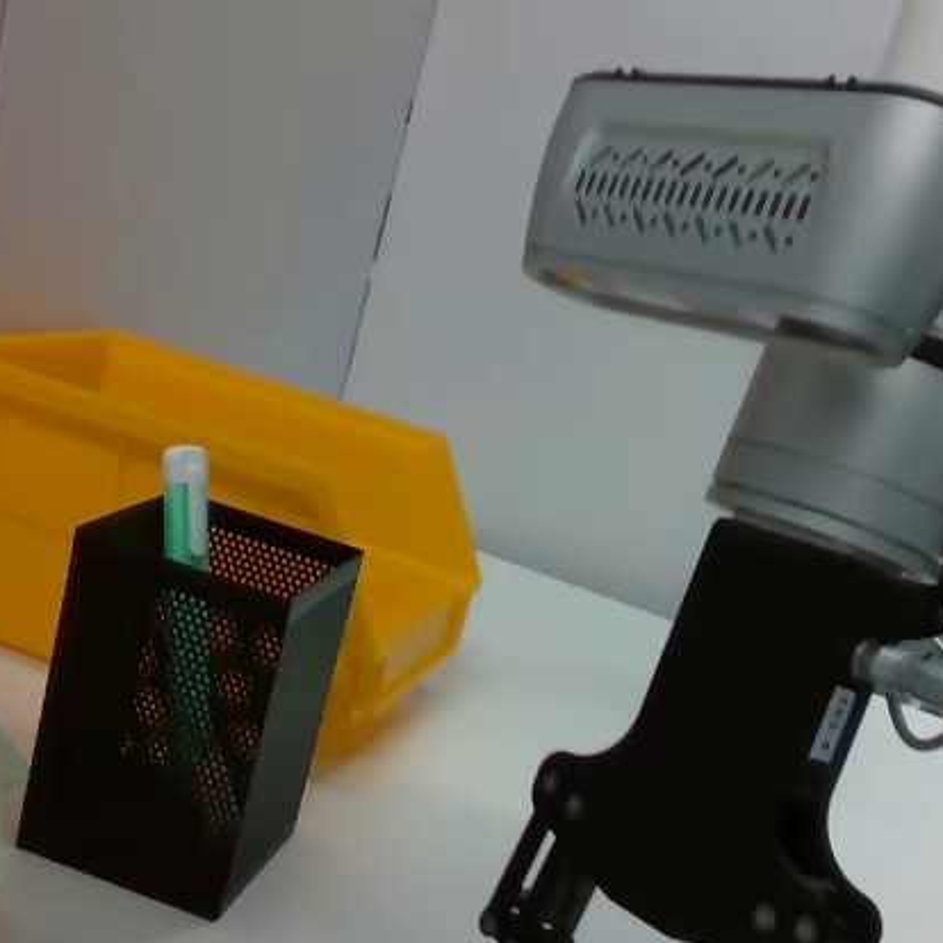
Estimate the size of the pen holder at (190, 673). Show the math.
Real span ≈ 13.1 cm
Edges: (132, 889), (228, 510)
Apparent span = √((228 - 132)² + (889 - 510)²) = 391 px
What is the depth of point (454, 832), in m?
0.537
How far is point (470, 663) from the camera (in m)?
0.726
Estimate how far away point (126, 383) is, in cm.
68.0
